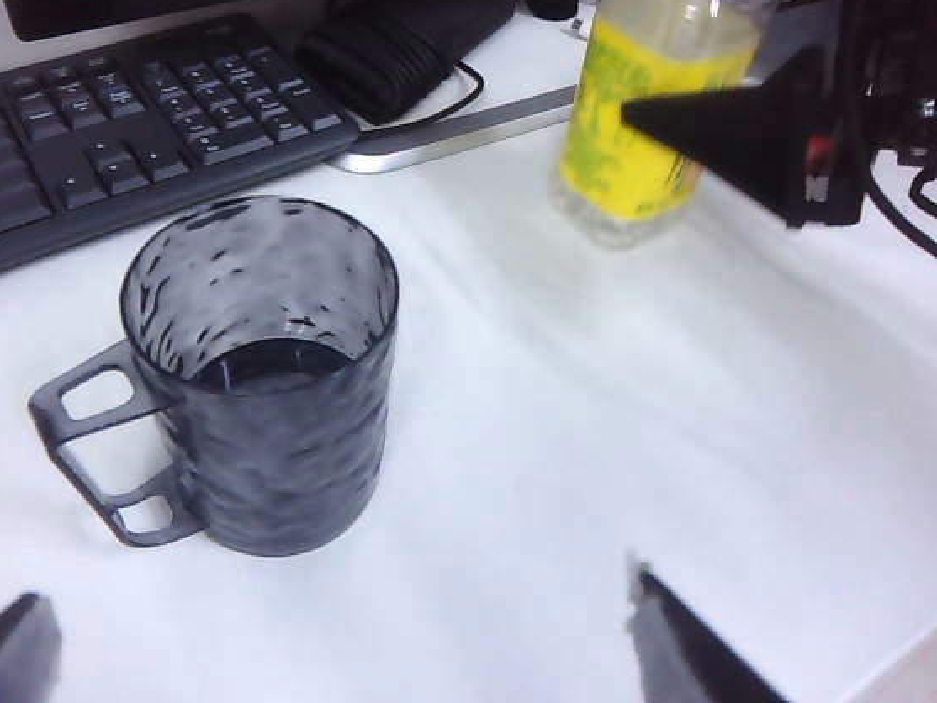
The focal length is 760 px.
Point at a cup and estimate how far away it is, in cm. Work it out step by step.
Pixel: (258, 303)
Opposite edges: (198, 529), (226, 200)
Size in the image = sqrt((226 - 198)^2 + (529 - 200)^2) = 330 px
Real size: about 11.1 cm
Distance from the camera = focal length * real size / size in the image = 760 * 11.1 / 330 = 25.6 cm
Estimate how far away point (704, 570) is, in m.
0.27
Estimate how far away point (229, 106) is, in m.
0.39
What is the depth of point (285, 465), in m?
0.22
